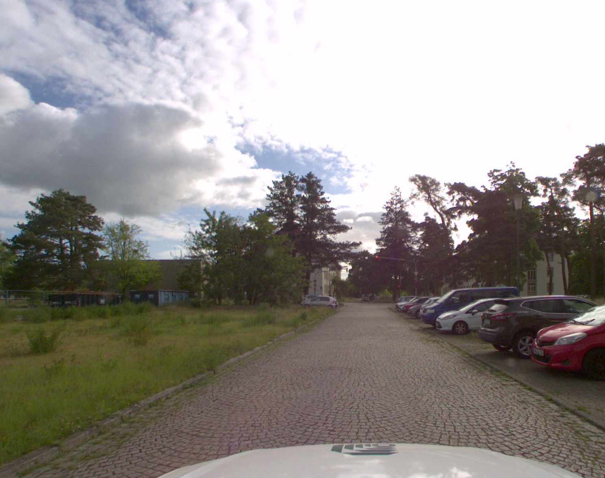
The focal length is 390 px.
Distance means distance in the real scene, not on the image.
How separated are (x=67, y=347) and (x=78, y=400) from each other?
811 cm

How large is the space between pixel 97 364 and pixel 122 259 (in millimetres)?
67701

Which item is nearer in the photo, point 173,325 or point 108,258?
point 173,325

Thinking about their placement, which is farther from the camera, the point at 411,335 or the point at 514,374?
the point at 411,335

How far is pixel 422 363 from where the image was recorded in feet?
27.5

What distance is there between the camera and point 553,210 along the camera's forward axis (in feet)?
197

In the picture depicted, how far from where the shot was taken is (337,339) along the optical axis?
46.1 feet

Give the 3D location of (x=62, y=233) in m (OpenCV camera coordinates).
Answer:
(-36.36, -0.22, 67.77)

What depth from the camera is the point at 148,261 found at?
243ft

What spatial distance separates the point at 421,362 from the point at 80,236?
7364 centimetres

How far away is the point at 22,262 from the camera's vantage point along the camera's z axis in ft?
207

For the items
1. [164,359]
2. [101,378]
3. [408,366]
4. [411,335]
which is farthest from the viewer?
[411,335]

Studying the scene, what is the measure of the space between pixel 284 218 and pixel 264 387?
177 ft

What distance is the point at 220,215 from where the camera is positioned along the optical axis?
43.6 metres

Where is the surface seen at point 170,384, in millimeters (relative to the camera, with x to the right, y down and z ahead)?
(-2244, 2519, 6955)

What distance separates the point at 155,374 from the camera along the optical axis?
7.68 metres

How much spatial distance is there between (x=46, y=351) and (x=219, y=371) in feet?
18.9

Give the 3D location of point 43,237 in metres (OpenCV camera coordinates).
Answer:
(-44.21, 0.36, 76.78)

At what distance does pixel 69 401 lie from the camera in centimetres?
539

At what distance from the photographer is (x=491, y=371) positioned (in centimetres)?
777

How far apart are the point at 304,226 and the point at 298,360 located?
1967 inches

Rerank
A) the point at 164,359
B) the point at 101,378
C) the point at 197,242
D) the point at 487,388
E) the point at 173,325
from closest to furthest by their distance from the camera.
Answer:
the point at 487,388 → the point at 101,378 → the point at 164,359 → the point at 173,325 → the point at 197,242

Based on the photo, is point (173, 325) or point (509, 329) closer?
point (509, 329)
